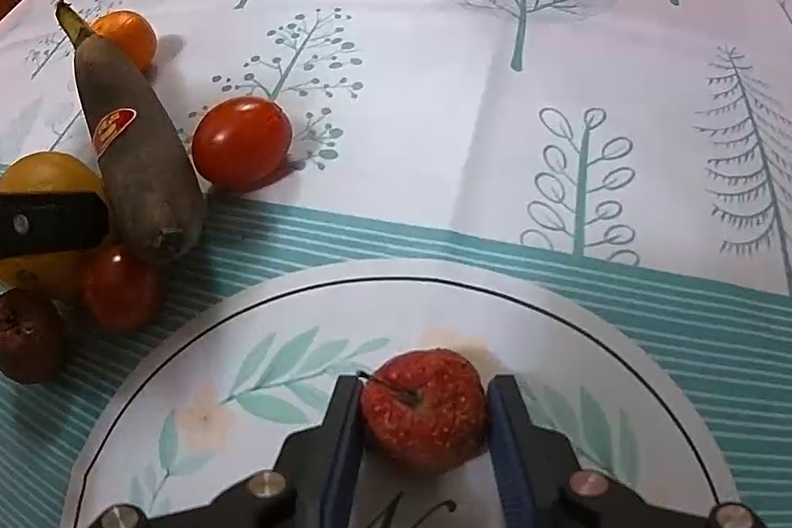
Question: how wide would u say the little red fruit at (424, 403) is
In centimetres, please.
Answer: I'd put it at 2.7 cm.

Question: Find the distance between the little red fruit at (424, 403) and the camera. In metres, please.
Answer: Roughly 0.107 m.

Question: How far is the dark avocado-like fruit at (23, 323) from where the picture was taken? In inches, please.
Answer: Somewhere near 4.8 in.

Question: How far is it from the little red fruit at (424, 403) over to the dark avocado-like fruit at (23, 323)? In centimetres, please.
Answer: Just about 13.1 cm.

